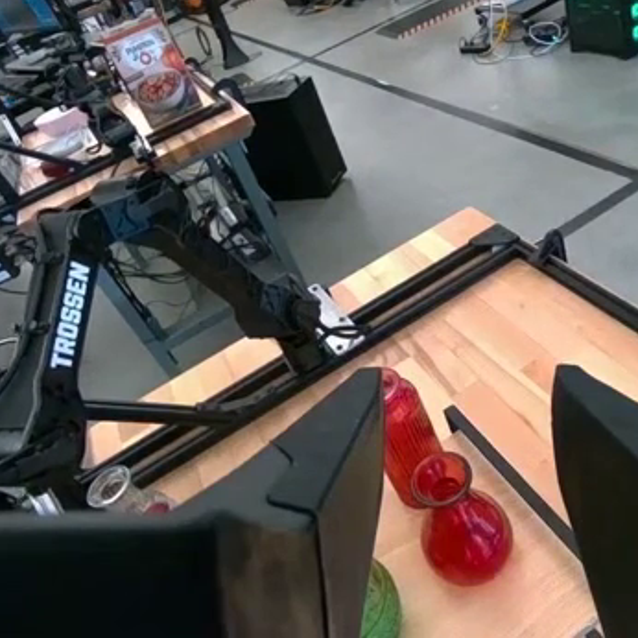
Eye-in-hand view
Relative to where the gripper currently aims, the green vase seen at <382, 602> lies two centimetres left and twenty-seven centimetres down.
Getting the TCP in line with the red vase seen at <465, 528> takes three centimetres right and twenty-four centimetres down.
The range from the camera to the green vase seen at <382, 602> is thirty-nine centimetres.
